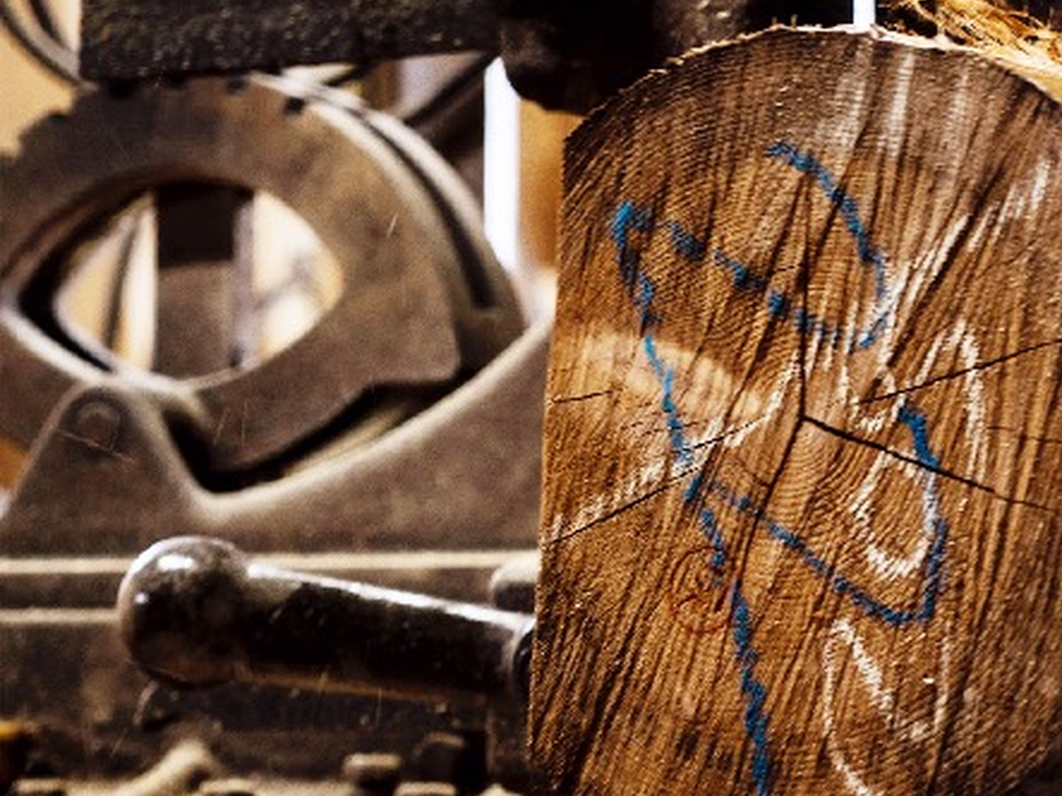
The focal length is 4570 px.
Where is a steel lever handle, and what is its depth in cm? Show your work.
Position in the image: (312, 629)
Endpoints: (121, 600), (528, 662)
Span in pixels = √((528 − 121)² + (662 − 600)²) = 412 px
True span ≈ 21.1 cm
Distance from the camera = focal length × true span / span in pixels = 4570 × 21.1 / 412 = 234.0 cm
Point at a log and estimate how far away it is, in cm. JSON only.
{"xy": [811, 449], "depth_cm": 207.0}
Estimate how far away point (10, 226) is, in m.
3.03
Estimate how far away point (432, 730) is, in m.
2.64
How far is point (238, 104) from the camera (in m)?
2.91
